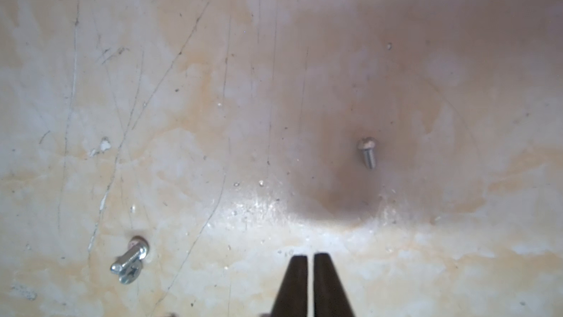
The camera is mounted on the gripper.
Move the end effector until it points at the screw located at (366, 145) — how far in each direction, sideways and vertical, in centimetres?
right by 2.8, up by 3.3
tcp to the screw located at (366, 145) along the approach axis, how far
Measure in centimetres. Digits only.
4.0
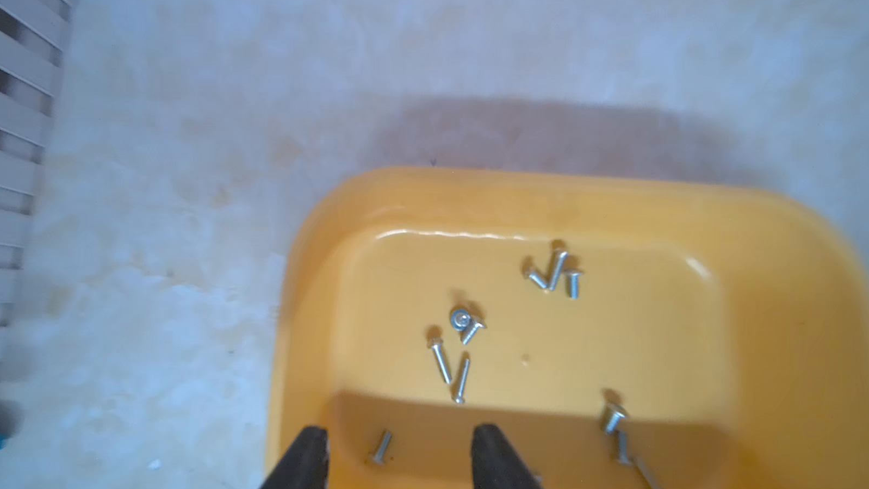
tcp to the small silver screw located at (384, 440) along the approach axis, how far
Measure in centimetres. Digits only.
7.2
